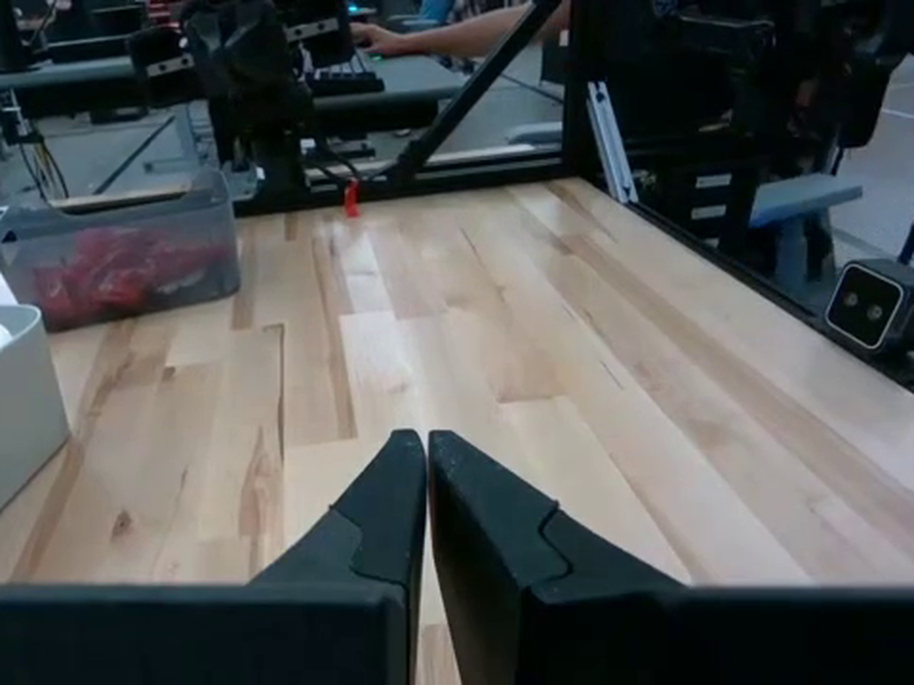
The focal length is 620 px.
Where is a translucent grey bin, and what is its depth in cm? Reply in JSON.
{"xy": [107, 265], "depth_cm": 49.4}
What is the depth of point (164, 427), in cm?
38.6
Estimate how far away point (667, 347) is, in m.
0.413
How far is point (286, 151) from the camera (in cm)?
70.9
